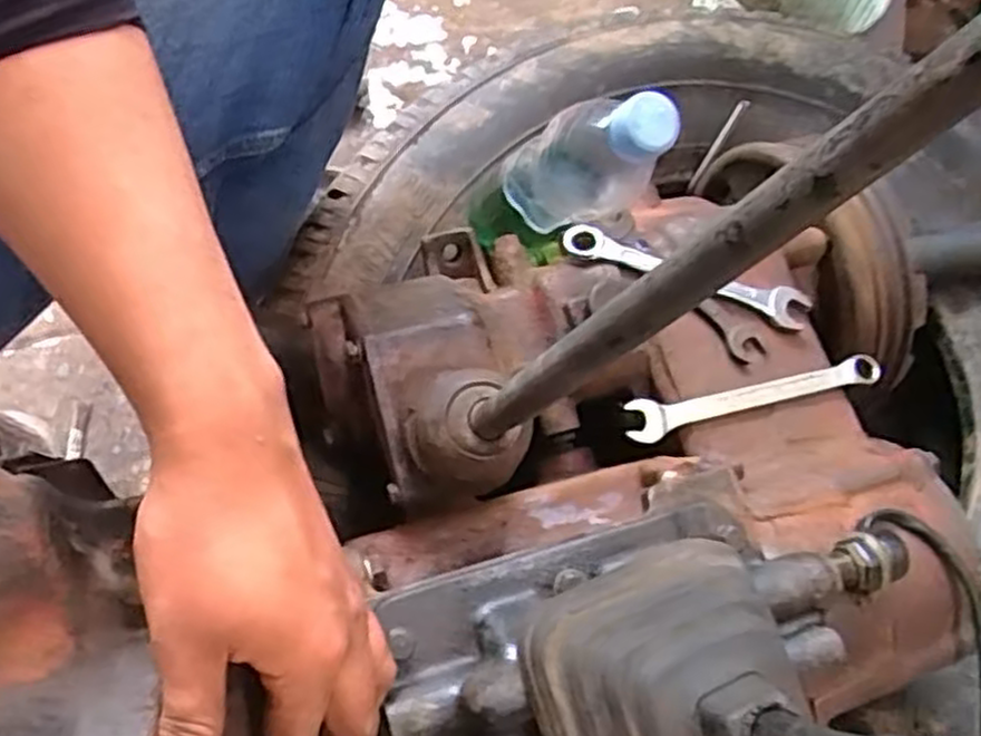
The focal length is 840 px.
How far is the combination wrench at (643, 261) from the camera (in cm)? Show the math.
Opposite edges: (567, 228), (806, 311)
Physical size parallel to the image plane: about 15.5 cm
Size in pixels = sqrt((806 - 567)^2 + (311 - 228)^2) = 253 px
Depth = focal length * physical size / size in pixels = 840 * 15.5 / 253 = 51.5 cm
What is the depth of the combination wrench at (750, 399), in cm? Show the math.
Opposite edges: (626, 429), (880, 378)
Physical size parallel to the image plane: about 15.1 cm
Size in pixels = sqrt((880 - 626)^2 + (429 - 378)^2) = 259 px
Depth = focal length * physical size / size in pixels = 840 * 15.1 / 259 = 49.0 cm
